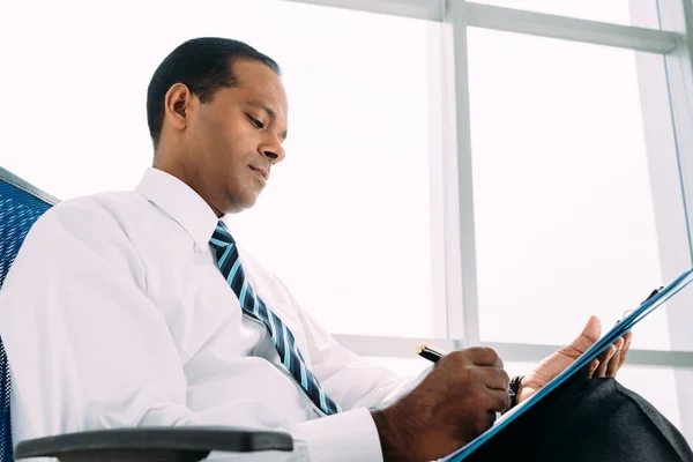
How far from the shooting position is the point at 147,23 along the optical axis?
2486 millimetres

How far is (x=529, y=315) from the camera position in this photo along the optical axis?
8.07ft

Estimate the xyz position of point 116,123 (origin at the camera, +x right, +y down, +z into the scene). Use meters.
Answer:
(-0.76, -0.36, 2.29)

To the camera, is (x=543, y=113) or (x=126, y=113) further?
(x=543, y=113)

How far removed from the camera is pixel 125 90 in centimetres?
235

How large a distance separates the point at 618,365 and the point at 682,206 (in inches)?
76.5

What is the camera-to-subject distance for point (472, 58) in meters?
2.76

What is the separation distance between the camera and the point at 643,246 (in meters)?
2.69

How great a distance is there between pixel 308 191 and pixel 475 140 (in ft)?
2.24

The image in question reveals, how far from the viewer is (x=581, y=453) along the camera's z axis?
73cm

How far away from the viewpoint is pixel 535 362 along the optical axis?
2.30 m

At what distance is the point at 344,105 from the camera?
2.56 meters

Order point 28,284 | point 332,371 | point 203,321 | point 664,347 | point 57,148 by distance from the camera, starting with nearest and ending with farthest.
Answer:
1. point 28,284
2. point 203,321
3. point 332,371
4. point 57,148
5. point 664,347

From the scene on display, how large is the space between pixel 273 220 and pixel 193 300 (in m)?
1.28

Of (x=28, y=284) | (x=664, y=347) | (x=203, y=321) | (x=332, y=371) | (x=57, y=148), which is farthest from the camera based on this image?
(x=664, y=347)

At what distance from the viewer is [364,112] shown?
257 cm

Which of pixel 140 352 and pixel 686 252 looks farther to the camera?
pixel 686 252

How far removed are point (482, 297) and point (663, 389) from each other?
0.74 metres

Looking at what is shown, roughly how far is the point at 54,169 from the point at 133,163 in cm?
24

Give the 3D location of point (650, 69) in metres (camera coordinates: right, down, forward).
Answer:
(1.28, -0.68, 2.94)

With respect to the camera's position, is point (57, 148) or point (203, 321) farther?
point (57, 148)

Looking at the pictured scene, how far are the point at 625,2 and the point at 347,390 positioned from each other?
250 centimetres

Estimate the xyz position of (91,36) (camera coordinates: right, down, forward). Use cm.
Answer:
(-88, -67, 241)
